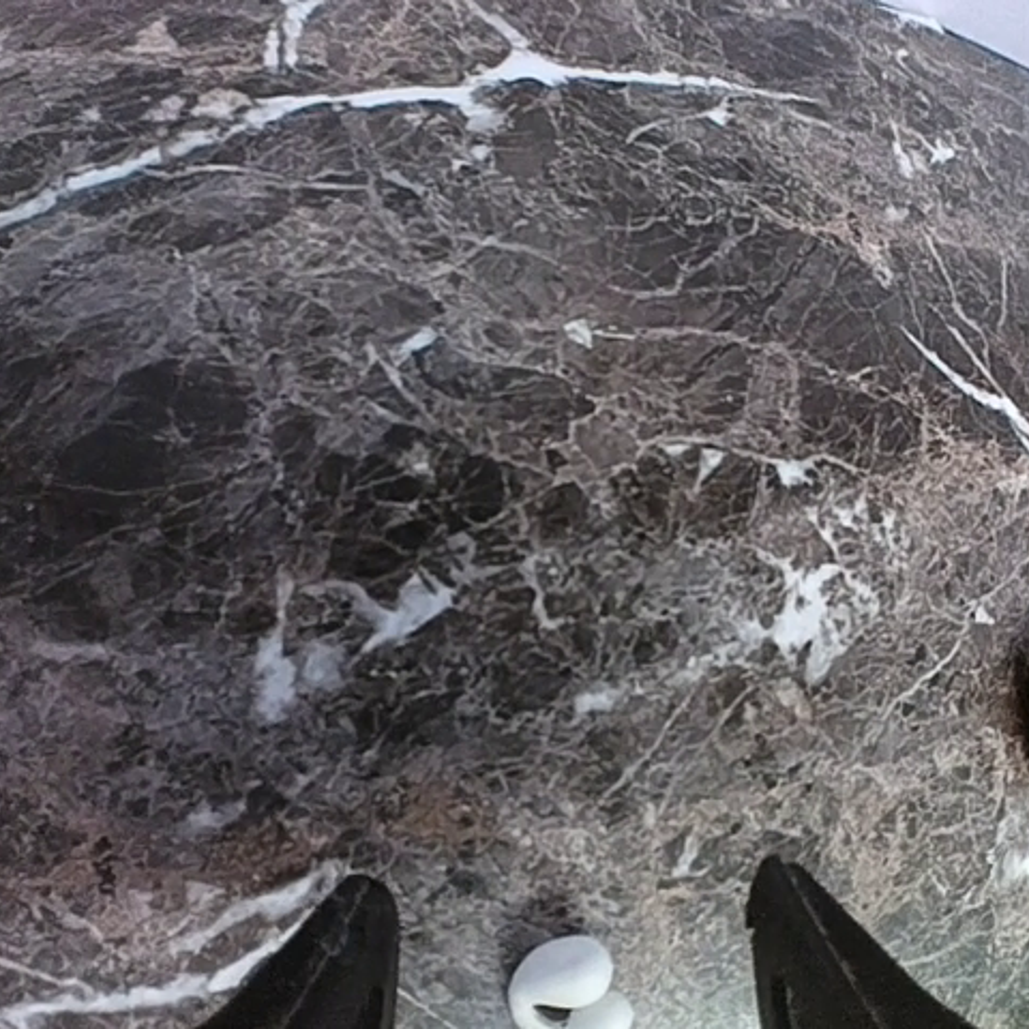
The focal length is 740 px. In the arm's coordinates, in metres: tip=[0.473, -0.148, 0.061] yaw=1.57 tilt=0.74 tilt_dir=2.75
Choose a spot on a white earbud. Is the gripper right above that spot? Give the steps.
White earbud: at (564, 974)
Where the gripper would land: (501, 851)
Error right in the image ~ 0.010 m
Error up in the image ~ -0.025 m
Image right, in the arm's axes = (cos(yaw), sin(yaw)) = (cos(1.57), sin(1.57)) = (0.001, 1.000)
Image up, in the arm's axes = (-sin(yaw), cos(yaw)) = (-1.000, 0.001)
Move = error right * image right + error up * image up = 0.010 * (0.001, 1.000) + (-0.025) * (-1.000, 0.001) = (0.025, 0.010) m
Goal = tip + move = (0.473, -0.148) + (0.025, 0.010) = (0.498, -0.138) m
Distance to move = sqrt(0.025**2 + 0.010**2) = 0.027 m
Lined up (within 0.02 m)? 0.027 >= 0.02, so no
